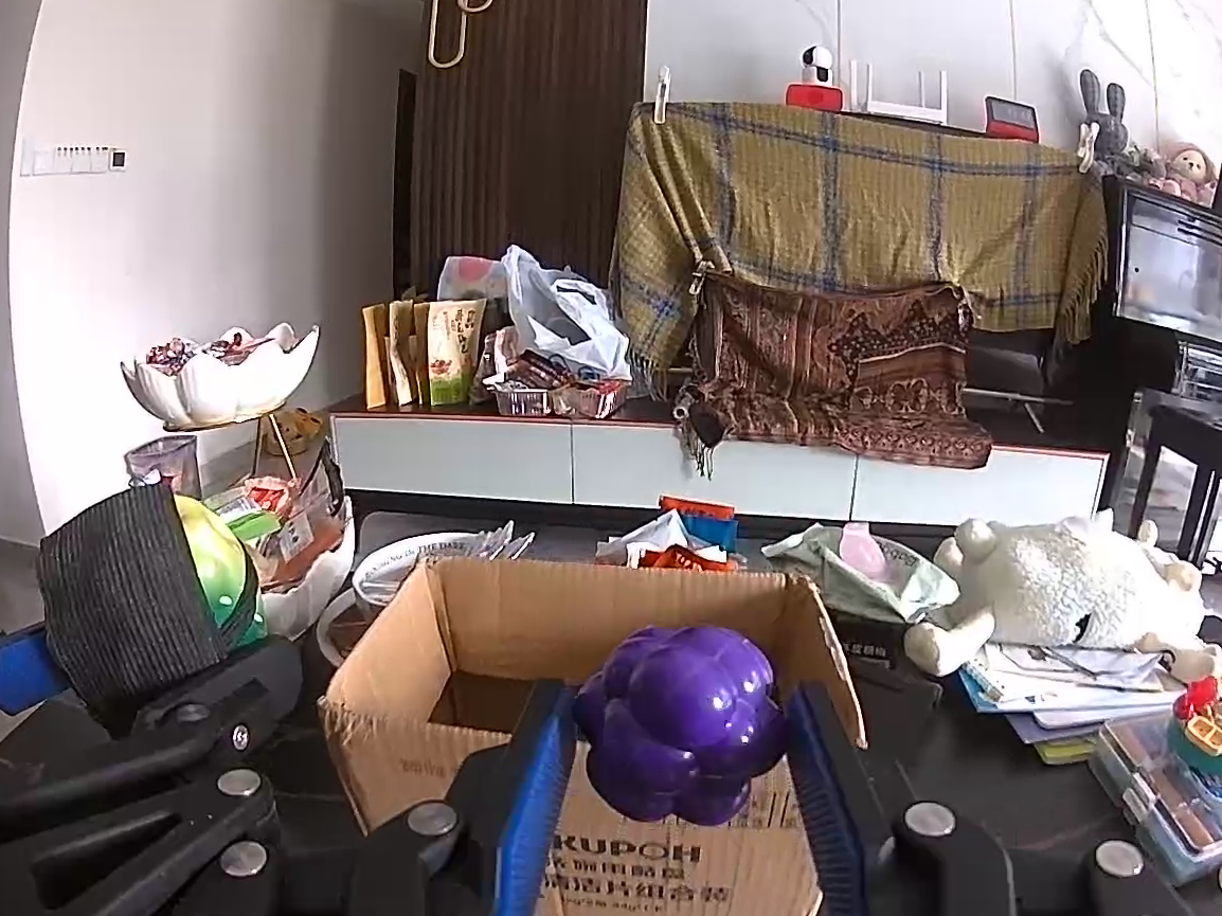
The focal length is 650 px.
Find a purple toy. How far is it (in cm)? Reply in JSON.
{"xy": [677, 717], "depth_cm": 10.1}
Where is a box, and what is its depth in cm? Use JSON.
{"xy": [435, 679], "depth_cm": 36.7}
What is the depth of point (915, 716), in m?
0.438
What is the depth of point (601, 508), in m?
1.526
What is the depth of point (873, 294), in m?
1.496
